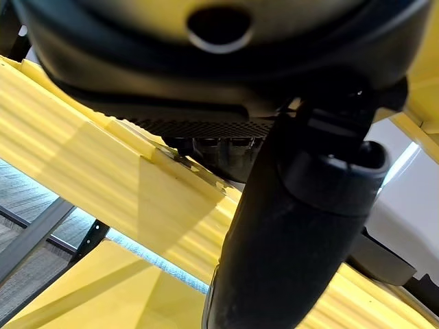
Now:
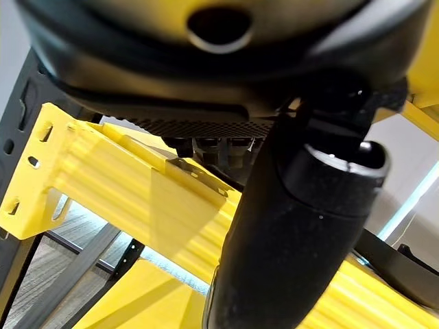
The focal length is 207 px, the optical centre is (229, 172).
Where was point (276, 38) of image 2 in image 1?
on the gripper
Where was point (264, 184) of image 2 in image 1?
on the gripper
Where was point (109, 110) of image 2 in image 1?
on the gripper
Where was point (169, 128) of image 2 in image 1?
on the gripper
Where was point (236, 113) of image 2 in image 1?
on the gripper
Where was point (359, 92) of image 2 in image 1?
on the gripper
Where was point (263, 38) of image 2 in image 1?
on the gripper
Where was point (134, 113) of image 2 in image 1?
on the gripper
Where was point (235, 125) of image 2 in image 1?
on the gripper
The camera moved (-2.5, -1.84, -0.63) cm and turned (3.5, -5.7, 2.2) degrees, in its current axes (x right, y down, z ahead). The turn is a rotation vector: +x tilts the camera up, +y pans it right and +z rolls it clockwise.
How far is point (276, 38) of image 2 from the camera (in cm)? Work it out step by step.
In image 1: it moves with the camera, so can't triangulate
Depth by eye ≈ 4.8 cm
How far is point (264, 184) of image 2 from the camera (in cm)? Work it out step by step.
In image 1: it moves with the camera, so can't triangulate
Depth by eye ≈ 6.8 cm
